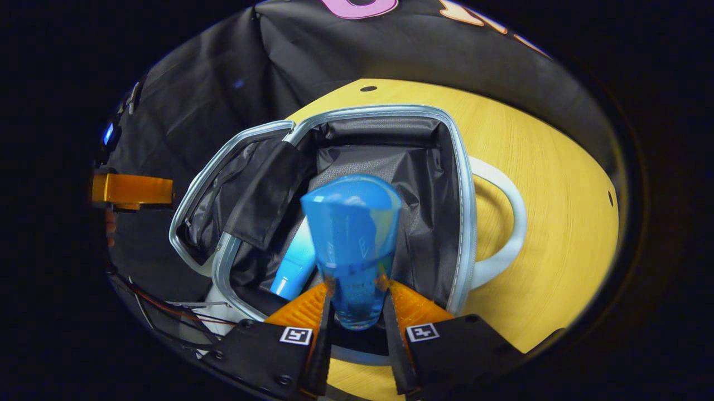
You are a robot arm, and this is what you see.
> Which one is more in the foreground, the spot at (478,191) or the spot at (338,137)?
In the depth comparison of the spot at (478,191) and the spot at (338,137), the closer one is the spot at (478,191).
> Judging by depth only, is the spot at (439,232) nearer to the viewer than the spot at (264,218)?
yes
> Depth of the spot at (459,248) from the viewer in millimetres?
The spot at (459,248) lies at roughly 112 mm from the camera.
> Is the spot at (332,90) nearer to the camera than the spot at (453,182), or the other way round?
The nearer to the camera, of the spot at (453,182) and the spot at (332,90), is the spot at (453,182).
